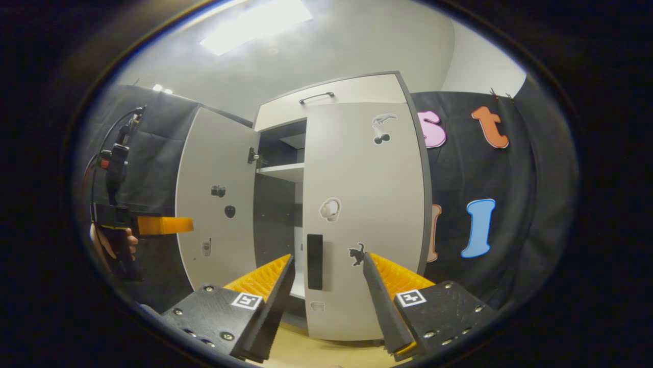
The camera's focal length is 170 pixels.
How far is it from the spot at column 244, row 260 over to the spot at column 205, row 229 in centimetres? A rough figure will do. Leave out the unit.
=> 18
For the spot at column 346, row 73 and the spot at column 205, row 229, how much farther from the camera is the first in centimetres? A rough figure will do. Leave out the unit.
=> 110
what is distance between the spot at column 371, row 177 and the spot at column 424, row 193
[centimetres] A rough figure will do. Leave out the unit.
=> 12
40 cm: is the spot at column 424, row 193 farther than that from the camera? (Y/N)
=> N.
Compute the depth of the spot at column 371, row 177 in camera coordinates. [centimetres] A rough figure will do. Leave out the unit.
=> 32
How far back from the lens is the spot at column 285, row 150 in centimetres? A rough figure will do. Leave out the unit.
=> 67
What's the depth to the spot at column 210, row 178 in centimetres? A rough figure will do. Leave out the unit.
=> 36
